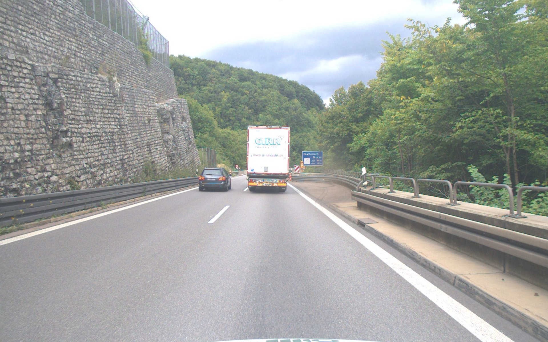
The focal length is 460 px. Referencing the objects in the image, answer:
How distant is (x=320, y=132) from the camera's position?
5695cm

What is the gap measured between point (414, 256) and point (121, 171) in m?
16.6

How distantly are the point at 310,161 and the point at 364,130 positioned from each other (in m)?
12.2

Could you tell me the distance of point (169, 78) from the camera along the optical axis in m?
47.9

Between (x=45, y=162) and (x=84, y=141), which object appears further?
(x=84, y=141)

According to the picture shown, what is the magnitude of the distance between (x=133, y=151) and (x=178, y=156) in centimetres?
1483

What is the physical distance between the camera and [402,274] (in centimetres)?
679

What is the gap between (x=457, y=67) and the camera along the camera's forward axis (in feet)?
54.8

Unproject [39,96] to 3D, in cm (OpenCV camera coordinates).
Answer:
(-761, -218, 1469)

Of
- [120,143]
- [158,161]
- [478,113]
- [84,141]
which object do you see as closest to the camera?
[478,113]

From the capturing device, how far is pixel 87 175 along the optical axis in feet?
56.4

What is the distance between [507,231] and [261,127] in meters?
21.6

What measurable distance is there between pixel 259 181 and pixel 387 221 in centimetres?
1585

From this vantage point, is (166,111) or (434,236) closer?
(434,236)

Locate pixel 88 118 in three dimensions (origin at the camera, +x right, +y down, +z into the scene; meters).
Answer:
(-7.63, -1.89, 18.49)

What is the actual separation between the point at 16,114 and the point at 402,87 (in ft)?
54.2

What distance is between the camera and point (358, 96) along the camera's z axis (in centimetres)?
5741

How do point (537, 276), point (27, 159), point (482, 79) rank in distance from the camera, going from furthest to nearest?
point (482, 79), point (27, 159), point (537, 276)

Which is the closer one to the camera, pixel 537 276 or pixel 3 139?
pixel 537 276

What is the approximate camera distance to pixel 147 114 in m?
30.2

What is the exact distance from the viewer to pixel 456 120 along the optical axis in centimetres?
1534

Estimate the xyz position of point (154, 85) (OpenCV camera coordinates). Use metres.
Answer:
(-10.46, -6.63, 38.93)

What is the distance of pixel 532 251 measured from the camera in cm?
537
